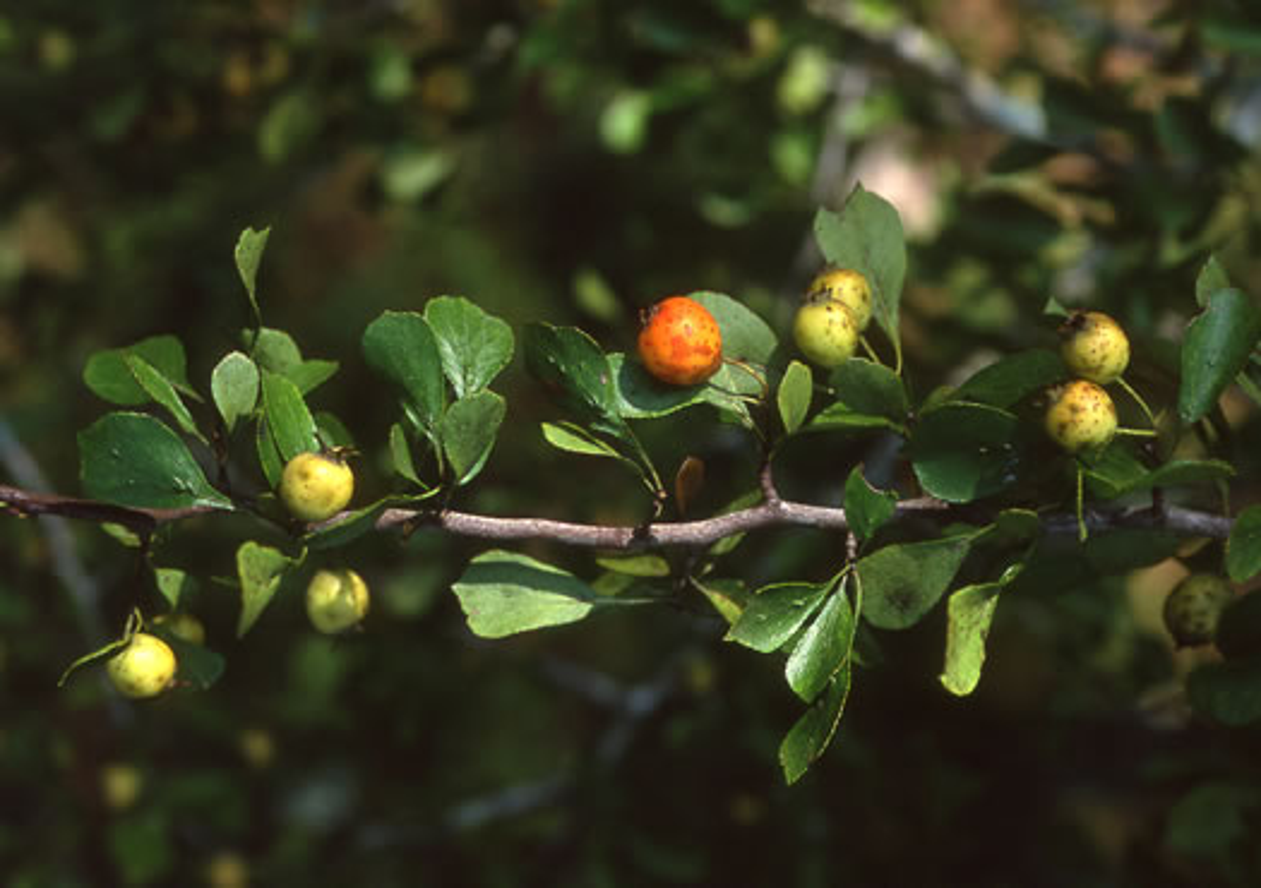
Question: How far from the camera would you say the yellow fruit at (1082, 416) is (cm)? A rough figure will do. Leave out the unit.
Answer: 24

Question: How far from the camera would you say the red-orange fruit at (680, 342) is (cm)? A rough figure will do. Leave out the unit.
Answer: 24

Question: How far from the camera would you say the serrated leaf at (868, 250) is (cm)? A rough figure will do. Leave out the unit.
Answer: 26

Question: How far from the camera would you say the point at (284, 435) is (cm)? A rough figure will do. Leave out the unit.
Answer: 24

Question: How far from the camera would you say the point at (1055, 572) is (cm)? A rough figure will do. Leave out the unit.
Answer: 26

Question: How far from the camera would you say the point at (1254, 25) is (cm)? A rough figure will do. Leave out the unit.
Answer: 32

